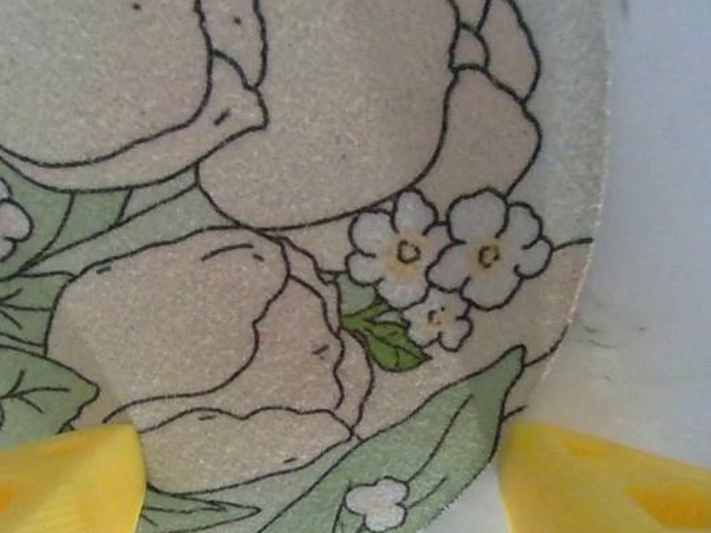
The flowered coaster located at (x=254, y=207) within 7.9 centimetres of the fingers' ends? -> Yes
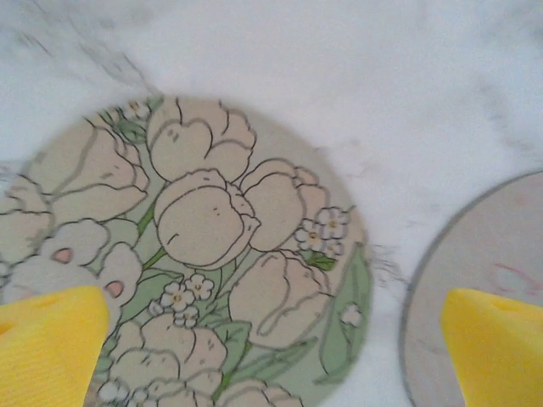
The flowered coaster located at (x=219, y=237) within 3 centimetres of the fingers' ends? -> No
